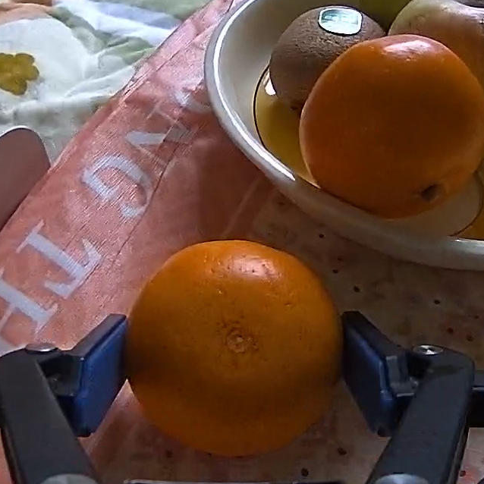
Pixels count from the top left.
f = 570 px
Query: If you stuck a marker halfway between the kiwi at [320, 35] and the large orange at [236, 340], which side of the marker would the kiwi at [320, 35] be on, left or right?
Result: Right
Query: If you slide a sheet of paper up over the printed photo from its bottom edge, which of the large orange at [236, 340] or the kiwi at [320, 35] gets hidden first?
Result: The large orange
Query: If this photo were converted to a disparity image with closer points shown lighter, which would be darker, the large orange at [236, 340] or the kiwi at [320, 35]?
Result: The kiwi
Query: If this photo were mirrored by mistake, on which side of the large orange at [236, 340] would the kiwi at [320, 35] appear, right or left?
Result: Left
